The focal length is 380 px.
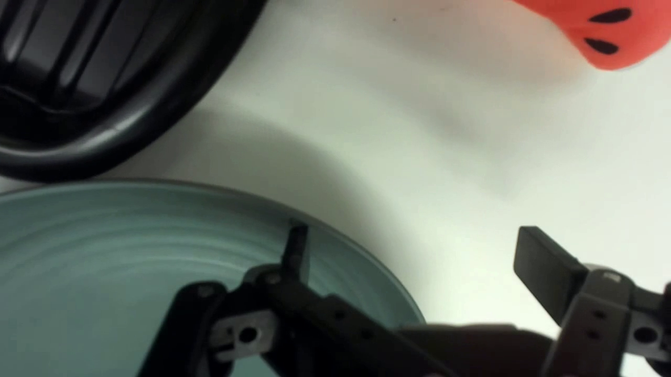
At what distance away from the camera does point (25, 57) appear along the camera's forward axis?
0.416 feet

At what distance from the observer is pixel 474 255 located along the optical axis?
0.206m

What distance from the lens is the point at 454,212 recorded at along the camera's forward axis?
191mm

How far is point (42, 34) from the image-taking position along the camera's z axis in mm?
126

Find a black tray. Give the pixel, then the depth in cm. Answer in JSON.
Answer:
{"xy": [116, 131], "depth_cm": 11.9}

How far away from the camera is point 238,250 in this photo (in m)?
0.169

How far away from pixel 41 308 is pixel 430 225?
0.180 metres

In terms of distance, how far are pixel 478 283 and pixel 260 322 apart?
0.144 m

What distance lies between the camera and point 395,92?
0.160 meters

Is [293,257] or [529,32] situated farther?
[529,32]

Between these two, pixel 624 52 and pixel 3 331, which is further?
pixel 3 331

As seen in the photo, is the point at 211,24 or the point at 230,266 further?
the point at 230,266

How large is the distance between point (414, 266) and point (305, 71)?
0.370ft

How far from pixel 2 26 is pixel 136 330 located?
13.3 cm

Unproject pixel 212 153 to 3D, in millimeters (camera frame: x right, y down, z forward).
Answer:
(-50, -15, 154)

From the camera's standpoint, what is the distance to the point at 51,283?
16.3 cm

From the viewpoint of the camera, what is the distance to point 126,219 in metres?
0.154

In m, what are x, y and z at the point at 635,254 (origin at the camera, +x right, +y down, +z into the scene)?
(0.180, 0.039, 0.232)
